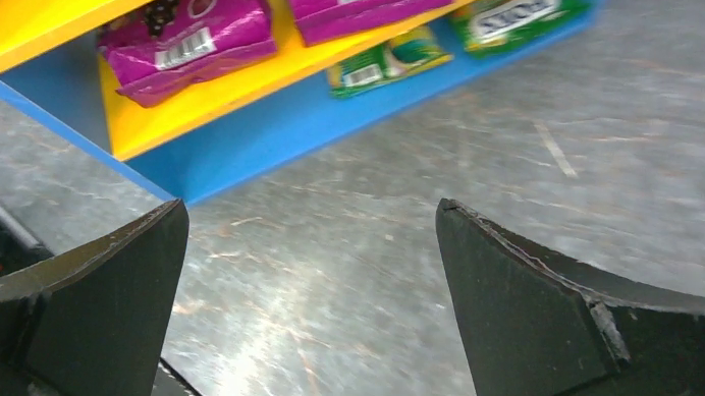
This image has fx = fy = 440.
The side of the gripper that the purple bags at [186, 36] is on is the left.
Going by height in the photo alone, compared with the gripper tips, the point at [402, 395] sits lower.
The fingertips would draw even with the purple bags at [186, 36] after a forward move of 0.206 m.
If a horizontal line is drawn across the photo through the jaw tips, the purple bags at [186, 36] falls above it.
